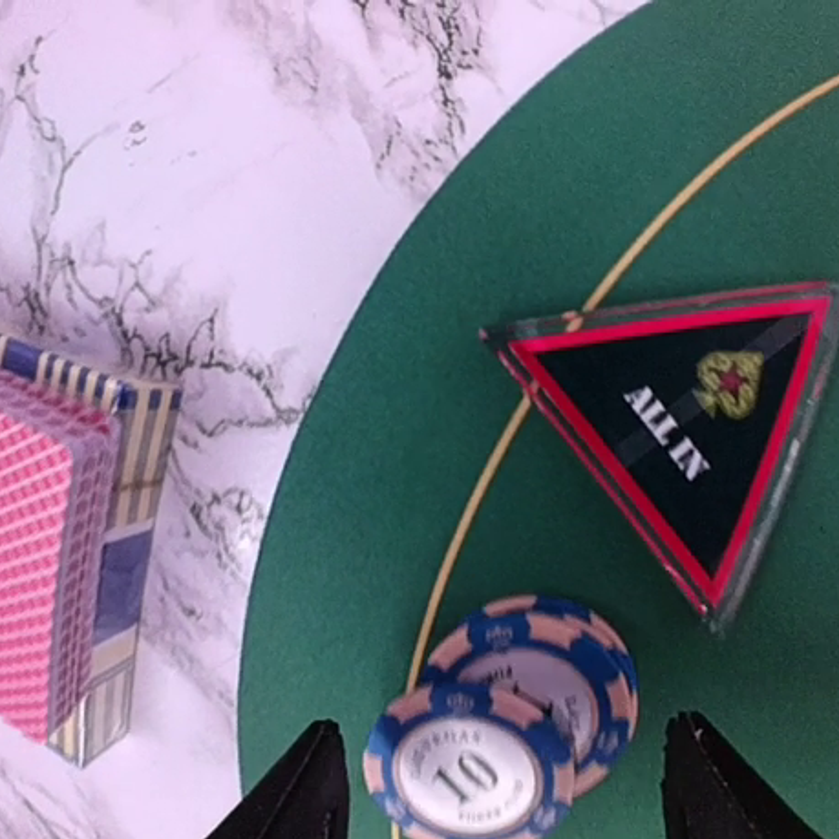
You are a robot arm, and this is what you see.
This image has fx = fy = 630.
Question: To push the chip seen at [468, 766] closer to the black triangular button seen at [684, 401], which way in the camera image should the gripper shove it, left or right?
Answer: right

Question: To keep a tool well away from the black triangular button seen at [684, 401], on which side of the chip seen at [468, 766] should it wait, right or left in the image?
Answer: left

Question: If objects in the photo were listed from top to bottom, which of the black triangular button seen at [684, 401] or the chip seen at [468, 766] would come earlier?
Answer: the black triangular button

